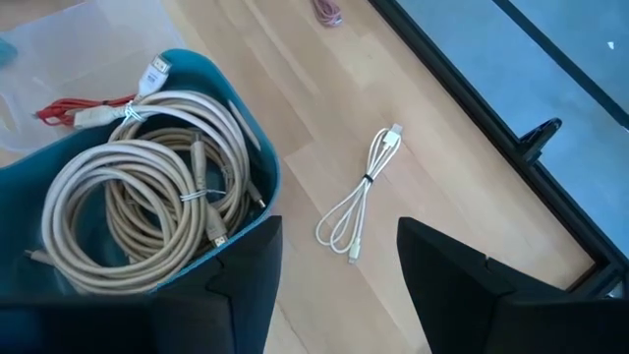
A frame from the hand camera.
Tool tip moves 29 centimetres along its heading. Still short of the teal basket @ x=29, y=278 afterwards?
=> Nope
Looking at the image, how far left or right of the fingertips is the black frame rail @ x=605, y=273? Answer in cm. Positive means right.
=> +32.4
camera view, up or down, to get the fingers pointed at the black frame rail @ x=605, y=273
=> down
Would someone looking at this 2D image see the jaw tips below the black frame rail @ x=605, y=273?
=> Nope
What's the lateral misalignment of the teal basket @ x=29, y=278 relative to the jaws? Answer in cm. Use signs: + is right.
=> -30.9
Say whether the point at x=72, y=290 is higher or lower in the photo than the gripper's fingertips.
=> Lower
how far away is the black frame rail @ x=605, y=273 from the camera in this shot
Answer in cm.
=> 36.2
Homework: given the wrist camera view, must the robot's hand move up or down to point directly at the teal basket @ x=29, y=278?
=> down
